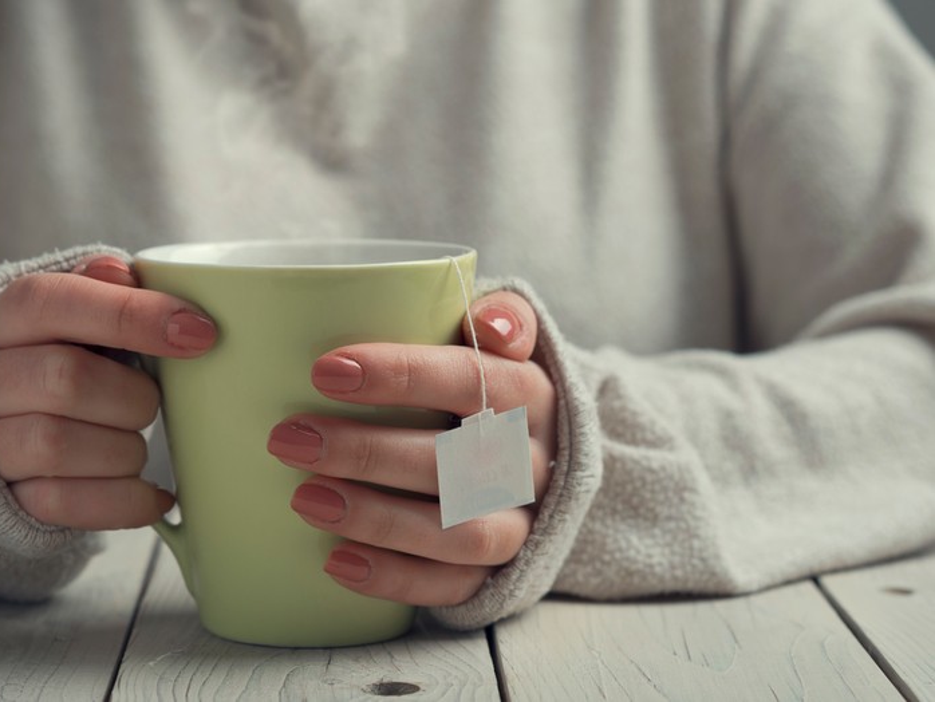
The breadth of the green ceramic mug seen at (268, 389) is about 7.6 cm.
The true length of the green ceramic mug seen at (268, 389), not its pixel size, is 10.8 cm.
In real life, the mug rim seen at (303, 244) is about 9.7 cm long.
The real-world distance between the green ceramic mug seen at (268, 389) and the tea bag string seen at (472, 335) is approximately 5.9 cm.
